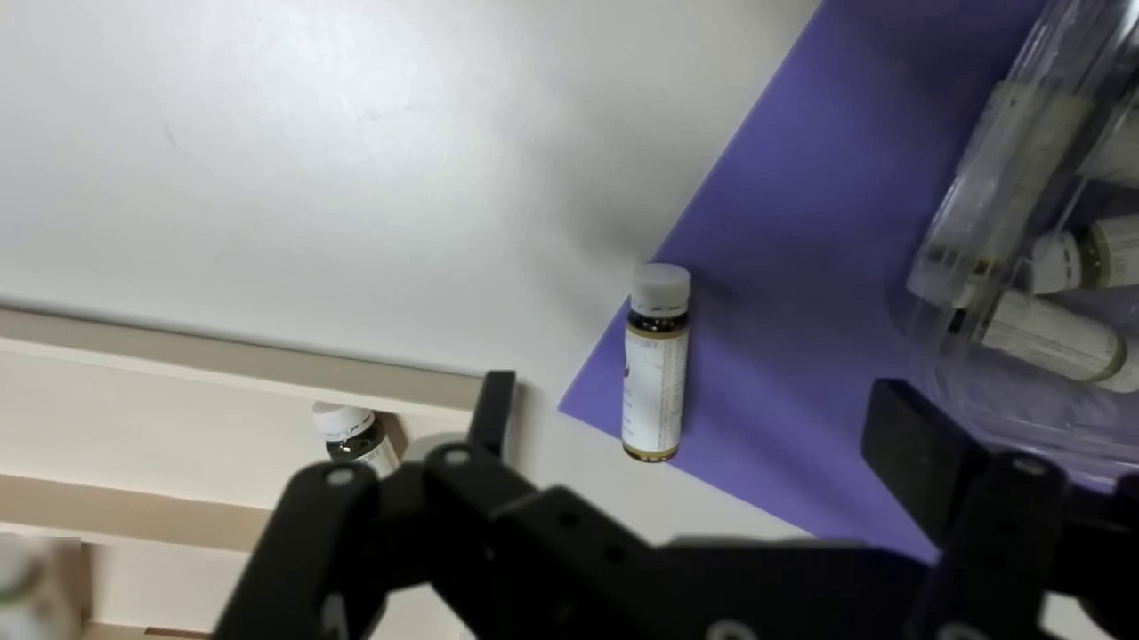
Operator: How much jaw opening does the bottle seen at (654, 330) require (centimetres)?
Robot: 2.2 cm
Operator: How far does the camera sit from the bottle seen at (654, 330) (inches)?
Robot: 9.4 in
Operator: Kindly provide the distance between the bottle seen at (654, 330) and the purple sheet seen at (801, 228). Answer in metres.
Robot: 0.069 m
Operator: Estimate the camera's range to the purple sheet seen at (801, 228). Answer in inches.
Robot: 9.7 in
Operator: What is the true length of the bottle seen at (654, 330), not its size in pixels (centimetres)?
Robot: 8.0 cm
